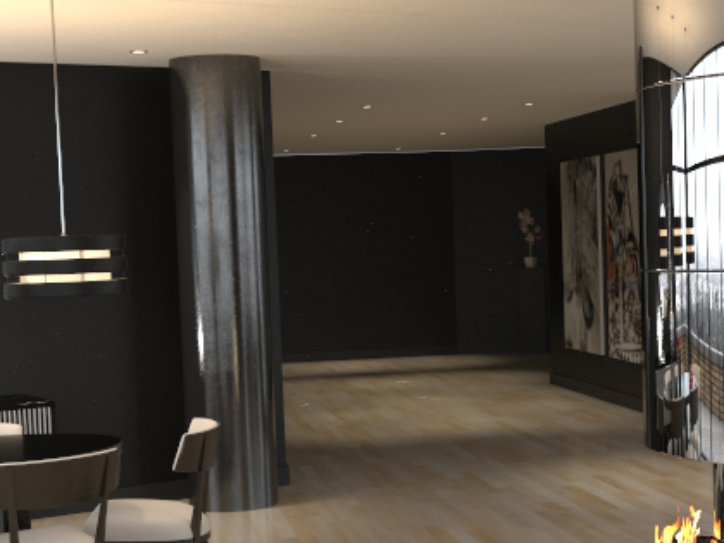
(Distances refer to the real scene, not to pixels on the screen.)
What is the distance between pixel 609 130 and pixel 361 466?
4735 mm

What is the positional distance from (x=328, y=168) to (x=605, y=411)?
7.65m

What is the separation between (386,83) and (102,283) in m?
4.97

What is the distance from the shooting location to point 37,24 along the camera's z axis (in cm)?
767

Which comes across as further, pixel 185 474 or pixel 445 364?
pixel 445 364

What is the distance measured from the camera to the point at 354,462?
36.0 ft

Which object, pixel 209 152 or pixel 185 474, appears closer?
pixel 209 152

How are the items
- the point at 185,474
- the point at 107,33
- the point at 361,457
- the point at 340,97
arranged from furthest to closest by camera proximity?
the point at 340,97
the point at 361,457
the point at 185,474
the point at 107,33

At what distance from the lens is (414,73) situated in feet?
34.5

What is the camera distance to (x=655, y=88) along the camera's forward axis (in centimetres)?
484

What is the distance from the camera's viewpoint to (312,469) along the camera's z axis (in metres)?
10.7

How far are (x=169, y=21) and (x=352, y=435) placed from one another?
5.54m

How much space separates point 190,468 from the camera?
262 inches

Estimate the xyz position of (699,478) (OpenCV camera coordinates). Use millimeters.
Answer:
(2173, 1334, 9710)

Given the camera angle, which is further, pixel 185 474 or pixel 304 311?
pixel 304 311

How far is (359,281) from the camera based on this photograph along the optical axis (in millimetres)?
20296

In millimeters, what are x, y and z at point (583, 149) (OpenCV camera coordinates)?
(2145, -1178, 14743)

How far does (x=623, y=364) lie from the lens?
1379 centimetres

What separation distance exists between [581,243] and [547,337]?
225 inches

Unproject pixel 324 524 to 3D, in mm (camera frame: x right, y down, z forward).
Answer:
(-210, 1445, 8619)

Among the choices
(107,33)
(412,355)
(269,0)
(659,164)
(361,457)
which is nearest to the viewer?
(659,164)

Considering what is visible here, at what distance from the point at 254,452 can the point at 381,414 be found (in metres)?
4.78

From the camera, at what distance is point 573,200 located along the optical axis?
15.0 m
